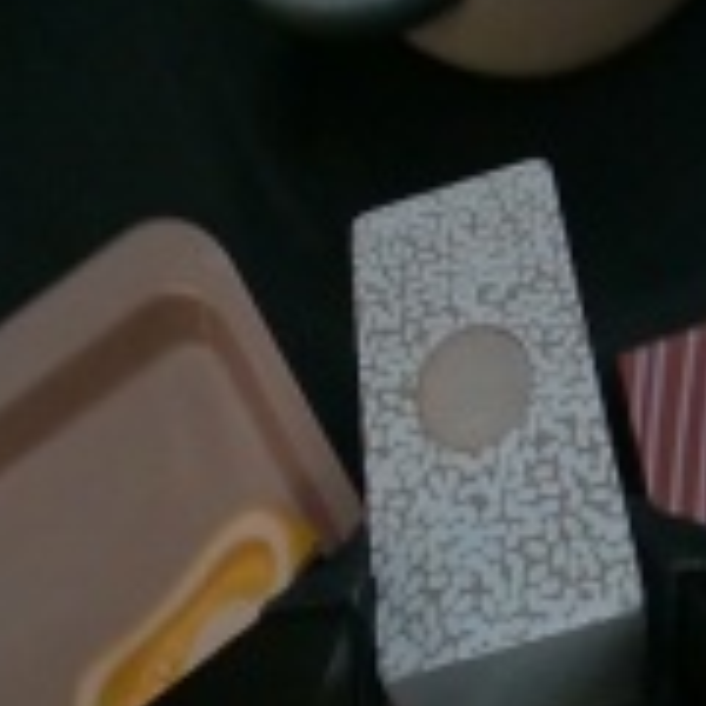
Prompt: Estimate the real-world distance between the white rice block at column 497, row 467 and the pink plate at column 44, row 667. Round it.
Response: 13 centimeters

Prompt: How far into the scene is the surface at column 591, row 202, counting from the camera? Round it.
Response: 21 centimeters

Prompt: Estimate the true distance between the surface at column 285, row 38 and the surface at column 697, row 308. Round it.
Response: 11 centimeters

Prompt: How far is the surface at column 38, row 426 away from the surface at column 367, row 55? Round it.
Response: 10 centimeters

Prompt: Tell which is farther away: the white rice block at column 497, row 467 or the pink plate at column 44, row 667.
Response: the pink plate

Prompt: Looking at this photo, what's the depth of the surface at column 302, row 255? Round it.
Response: 21 centimeters

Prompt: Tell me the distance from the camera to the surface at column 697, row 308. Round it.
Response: 20 centimeters

